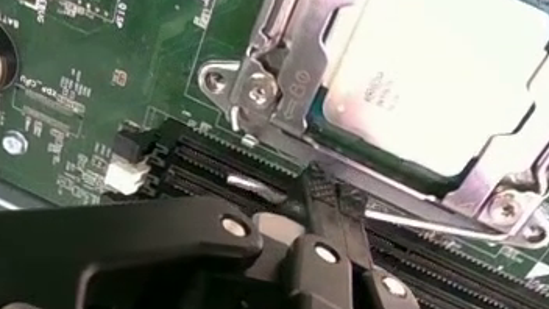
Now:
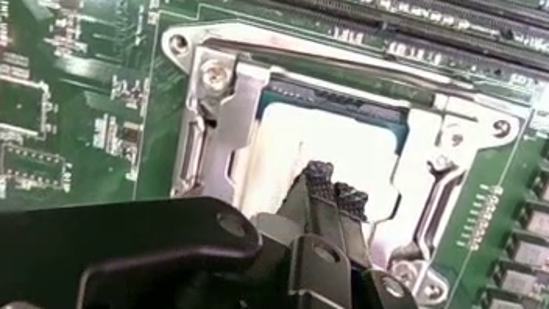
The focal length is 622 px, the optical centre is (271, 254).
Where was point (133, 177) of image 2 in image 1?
[203, 23]
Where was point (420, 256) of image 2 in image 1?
[534, 188]
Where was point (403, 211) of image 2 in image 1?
[531, 127]
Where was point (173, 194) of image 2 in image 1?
[246, 56]
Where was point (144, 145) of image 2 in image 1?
out of view
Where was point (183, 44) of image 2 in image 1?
out of view
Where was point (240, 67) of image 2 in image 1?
out of view
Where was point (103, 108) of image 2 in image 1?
out of view
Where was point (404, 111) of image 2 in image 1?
out of view
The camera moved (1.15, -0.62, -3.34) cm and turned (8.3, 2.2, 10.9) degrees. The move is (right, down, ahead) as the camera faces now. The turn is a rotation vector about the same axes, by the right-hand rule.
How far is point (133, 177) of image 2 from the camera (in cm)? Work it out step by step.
Match in image 1: (203, 23)
Lens distortion: small
Without the rotation = (203, 23) rotated by (-8.3, -2.2, -10.9) degrees = (149, 138)
Parallax in y = 138 - 177 = -39 px
Pixels from centre = 138 - 254 = -116 px
Depth = (focal length · move down - pixels from centre · move ahead) / parallax = (622 · (-0.62) - (-116) · (-3.34)) / (-39) = (-385.64 - 387.44) / (-39) = -773.08 / (-39) = 19.8 cm
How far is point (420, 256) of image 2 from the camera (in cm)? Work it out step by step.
Match in image 1: (534, 188)
Lens distortion: small
Without the rotation = (534, 188) rotated by (-8.3, -2.2, -10.9) degrees = (496, 233)
Parallax in x = 496 - 420 = 76 px
Pixels from centre = 496 - 271 = 225 px
Depth = (focal length · move right - pixels from centre · move ahead) / parallax = (622 · 1.15 - 225 · (-3.34)) / 76 = (715.3 - (-751.5)) / 76 = 1466.8 / 76 = 19.3 cm
